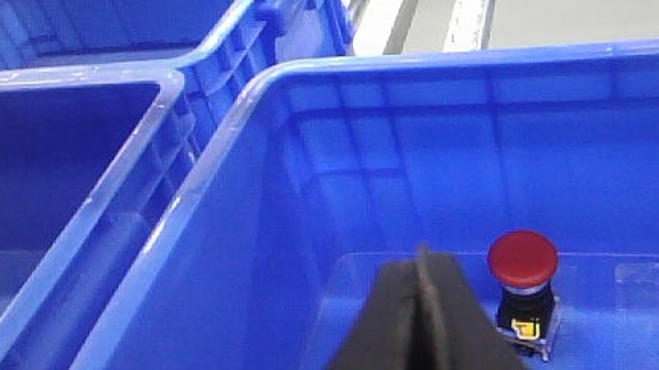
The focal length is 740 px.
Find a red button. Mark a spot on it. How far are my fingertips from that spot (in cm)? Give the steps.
Where the fingertips would meet: pixel (417, 314), depth ≈ 11.7 cm
Red button: pixel (521, 256), depth ≈ 40.4 cm
Forward = object depth − fingertip depth = 40.4 − 11.7 = 28.7 cm
Right of the fingertips ≈ 5.8 cm
Down from the fingertips ≈ 4.6 cm
Total distance = √(forward² + right² + down²) = √(28.7² + 5.8² + 4.6²) = 29.6 cm
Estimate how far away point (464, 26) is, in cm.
77.1
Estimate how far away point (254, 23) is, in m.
0.550
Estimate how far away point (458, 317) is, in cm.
9.3
